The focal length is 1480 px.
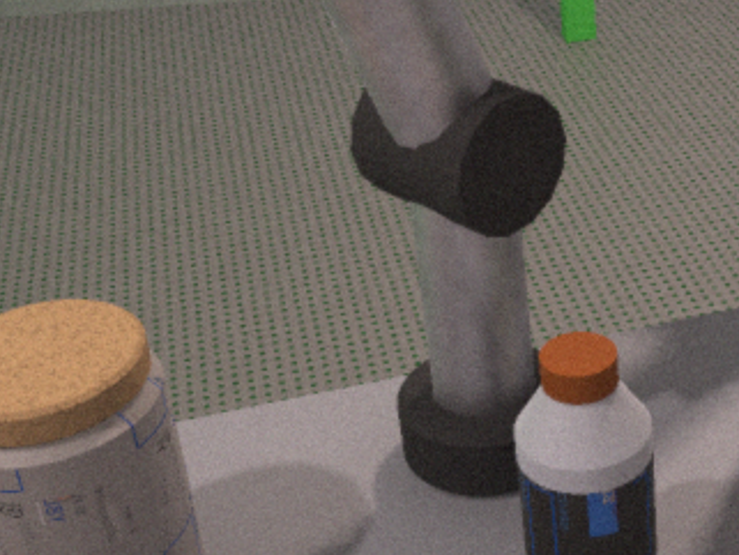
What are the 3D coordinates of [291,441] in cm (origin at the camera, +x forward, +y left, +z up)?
(73.0, 3.7, -7.8)

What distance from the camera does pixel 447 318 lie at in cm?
64.5

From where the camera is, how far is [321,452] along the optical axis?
0.719 metres

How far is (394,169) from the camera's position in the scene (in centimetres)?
61.1

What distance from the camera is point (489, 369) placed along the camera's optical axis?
0.654 m

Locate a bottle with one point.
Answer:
(585, 484)

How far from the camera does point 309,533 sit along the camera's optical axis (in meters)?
0.671

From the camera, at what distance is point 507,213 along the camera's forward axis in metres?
0.607

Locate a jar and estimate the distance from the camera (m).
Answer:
[72, 489], 0.558 m

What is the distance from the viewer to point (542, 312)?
241.2cm

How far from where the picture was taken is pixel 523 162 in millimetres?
603
